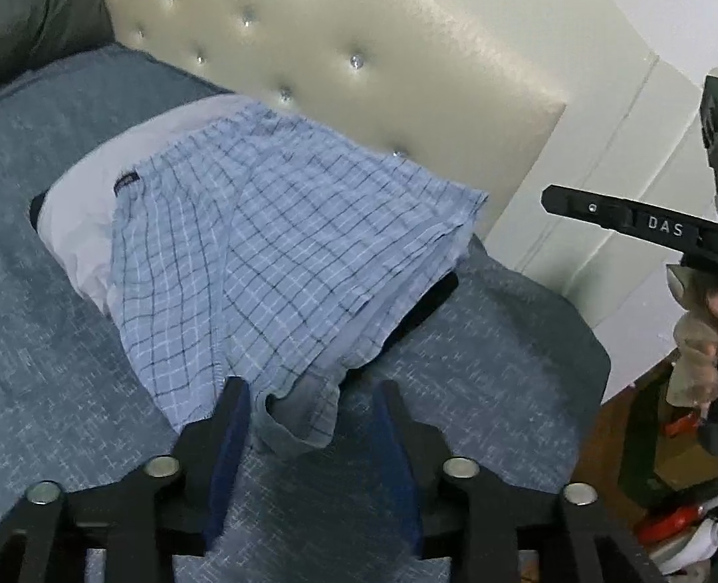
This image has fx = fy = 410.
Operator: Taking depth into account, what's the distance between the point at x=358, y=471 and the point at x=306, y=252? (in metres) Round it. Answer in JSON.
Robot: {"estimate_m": 0.18}
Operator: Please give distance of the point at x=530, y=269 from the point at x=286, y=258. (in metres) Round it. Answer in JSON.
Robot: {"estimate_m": 0.40}
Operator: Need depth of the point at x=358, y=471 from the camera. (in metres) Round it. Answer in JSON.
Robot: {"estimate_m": 0.30}
